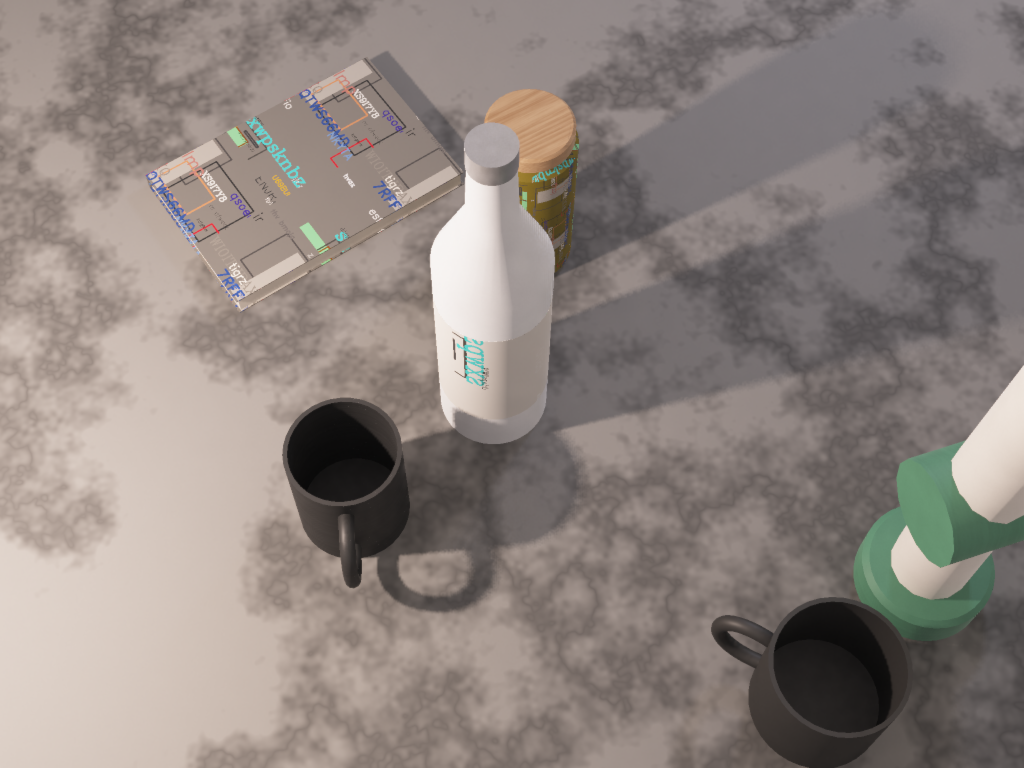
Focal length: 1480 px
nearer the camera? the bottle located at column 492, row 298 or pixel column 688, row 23 bottle located at column 492, row 298
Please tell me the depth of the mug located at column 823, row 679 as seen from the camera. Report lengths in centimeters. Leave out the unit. 96.6
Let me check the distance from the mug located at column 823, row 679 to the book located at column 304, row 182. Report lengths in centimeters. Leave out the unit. 52.8
